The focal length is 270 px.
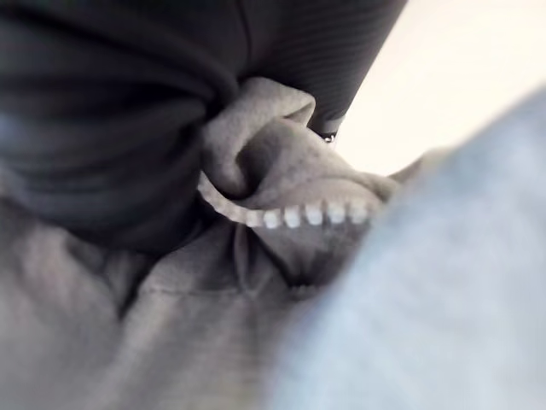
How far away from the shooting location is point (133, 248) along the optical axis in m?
0.066

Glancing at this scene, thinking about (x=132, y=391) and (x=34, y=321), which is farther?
(x=132, y=391)

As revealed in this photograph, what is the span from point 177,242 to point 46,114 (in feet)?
0.124

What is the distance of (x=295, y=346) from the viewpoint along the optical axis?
2.24 inches

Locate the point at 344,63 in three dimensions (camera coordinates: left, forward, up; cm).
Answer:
(-2.6, 8.2, 4.7)

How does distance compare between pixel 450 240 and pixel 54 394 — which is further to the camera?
pixel 54 394

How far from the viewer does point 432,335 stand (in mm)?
47

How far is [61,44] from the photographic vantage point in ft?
0.120

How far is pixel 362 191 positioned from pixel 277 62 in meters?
0.041

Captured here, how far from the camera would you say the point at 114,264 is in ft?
0.208

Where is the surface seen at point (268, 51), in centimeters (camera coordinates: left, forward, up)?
(-0.2, 6.5, 4.0)

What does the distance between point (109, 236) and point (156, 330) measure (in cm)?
2.4

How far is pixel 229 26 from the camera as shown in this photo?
4.9cm

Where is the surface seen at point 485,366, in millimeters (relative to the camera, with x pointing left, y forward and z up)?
(-35, 42, -23)

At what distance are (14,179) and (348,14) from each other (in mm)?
100

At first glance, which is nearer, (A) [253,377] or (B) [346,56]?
(A) [253,377]

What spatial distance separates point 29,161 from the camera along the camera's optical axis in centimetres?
4.6

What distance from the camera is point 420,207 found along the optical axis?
0.051 m

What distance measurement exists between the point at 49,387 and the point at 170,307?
0.045 metres

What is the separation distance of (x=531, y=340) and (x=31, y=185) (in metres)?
0.088

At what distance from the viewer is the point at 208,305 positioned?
0.214 feet
